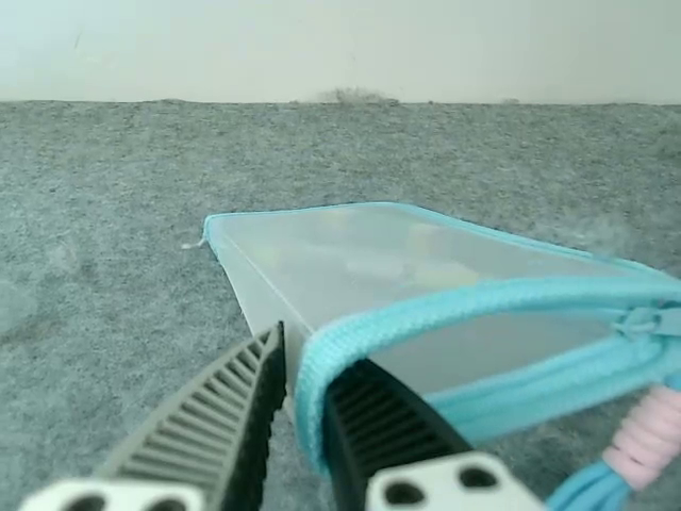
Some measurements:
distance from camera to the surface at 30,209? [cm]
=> Depth: 32.1 cm.
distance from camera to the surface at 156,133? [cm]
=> Depth: 39.5 cm.
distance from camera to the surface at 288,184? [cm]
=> Depth: 35.2 cm.
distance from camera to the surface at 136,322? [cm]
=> Depth: 25.7 cm.
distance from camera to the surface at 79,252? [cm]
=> Depth: 29.3 cm.
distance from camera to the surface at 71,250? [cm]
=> Depth: 29.4 cm.
